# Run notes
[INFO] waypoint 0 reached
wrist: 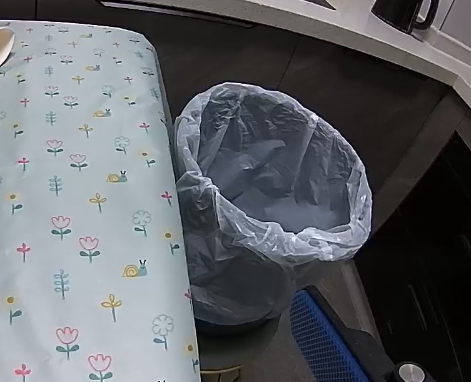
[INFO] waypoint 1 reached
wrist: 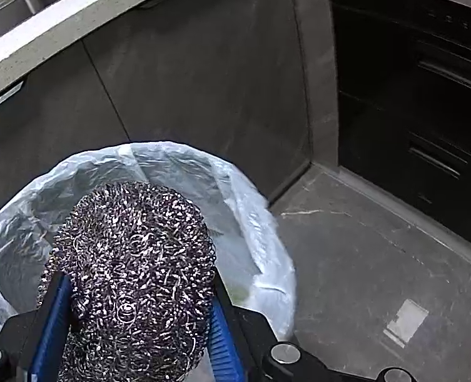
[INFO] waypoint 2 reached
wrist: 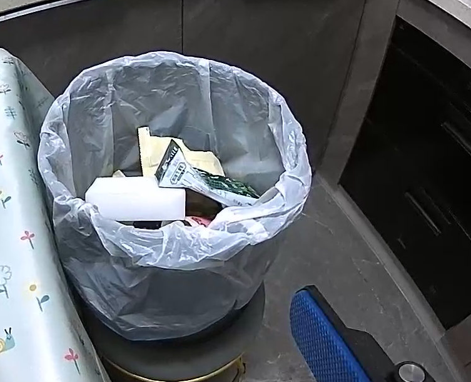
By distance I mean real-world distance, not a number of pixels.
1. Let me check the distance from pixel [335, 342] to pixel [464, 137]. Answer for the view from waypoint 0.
Just about 40.3 inches.
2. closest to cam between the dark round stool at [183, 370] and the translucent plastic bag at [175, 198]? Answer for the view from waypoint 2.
The translucent plastic bag is the nearer one.
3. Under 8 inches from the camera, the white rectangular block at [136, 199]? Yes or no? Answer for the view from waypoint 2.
No
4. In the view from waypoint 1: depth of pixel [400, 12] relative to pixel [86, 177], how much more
Pixel [400, 12] is farther by 12.9 inches.
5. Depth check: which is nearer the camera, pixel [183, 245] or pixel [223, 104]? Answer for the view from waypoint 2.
Pixel [183, 245] is nearer.
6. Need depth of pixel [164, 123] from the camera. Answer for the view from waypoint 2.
The camera is 18.8 inches from pixel [164, 123].
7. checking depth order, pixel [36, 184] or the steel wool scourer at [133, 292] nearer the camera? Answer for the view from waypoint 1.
The steel wool scourer at [133, 292] is closer to the camera.
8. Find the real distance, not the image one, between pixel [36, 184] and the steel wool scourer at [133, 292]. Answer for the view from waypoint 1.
Somewhere around 10.2 inches.
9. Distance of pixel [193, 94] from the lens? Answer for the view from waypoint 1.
The camera is 29.1 inches from pixel [193, 94].
